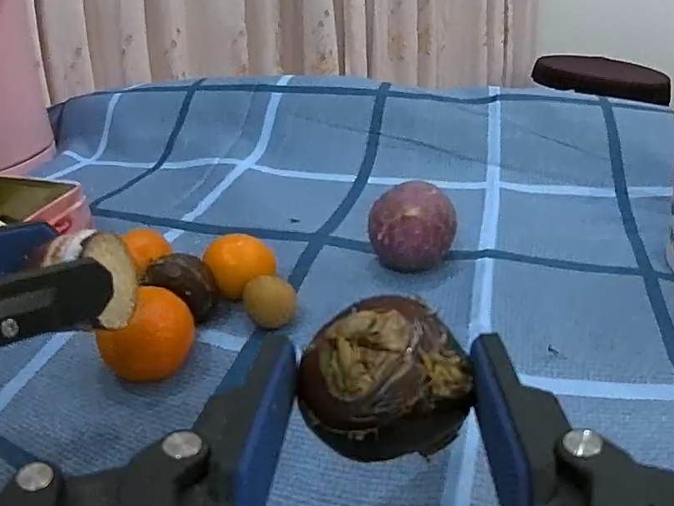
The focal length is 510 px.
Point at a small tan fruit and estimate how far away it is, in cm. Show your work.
Pixel: (269, 299)
Opposite edges: (241, 302), (297, 302)
Span in pixels = 297 - 241 = 56 px
Real span: about 2.8 cm
Distance = focal length * real span / span in pixels = 510 * 2.8 / 56 = 25.5 cm
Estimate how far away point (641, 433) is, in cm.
17.6
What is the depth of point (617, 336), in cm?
23.2
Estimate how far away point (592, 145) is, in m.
0.395
